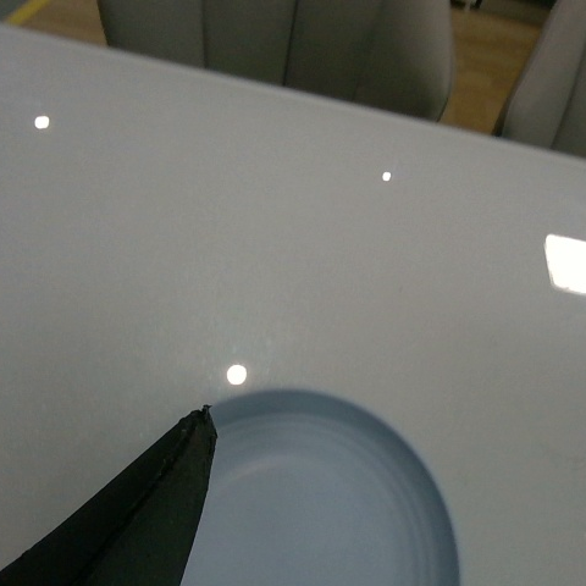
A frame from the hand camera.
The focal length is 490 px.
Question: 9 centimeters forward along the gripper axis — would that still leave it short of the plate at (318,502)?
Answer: yes

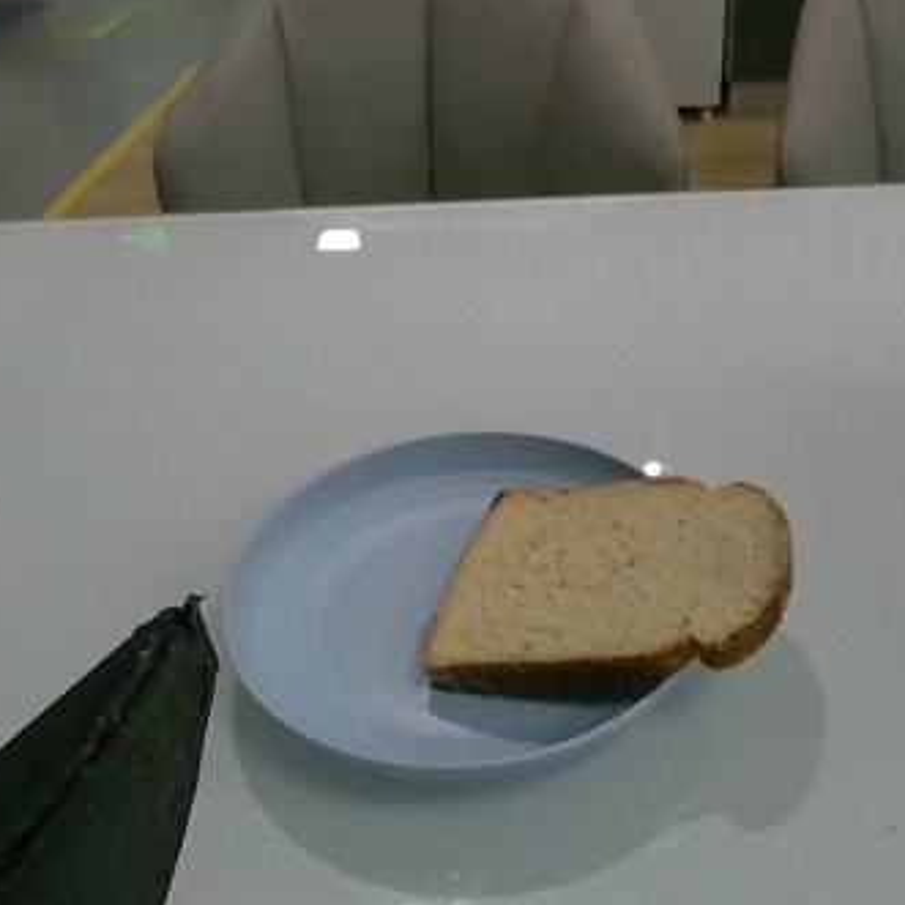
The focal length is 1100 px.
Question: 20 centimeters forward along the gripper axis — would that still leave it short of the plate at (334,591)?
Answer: yes

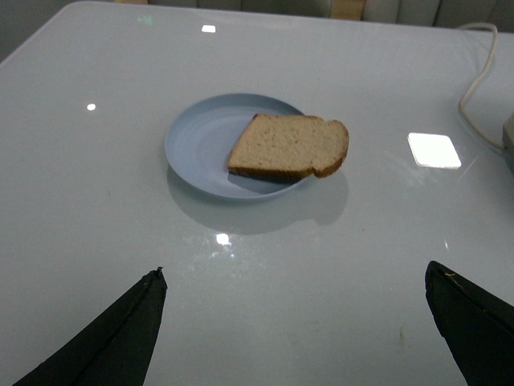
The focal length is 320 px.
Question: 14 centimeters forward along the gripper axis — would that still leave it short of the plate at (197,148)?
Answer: yes

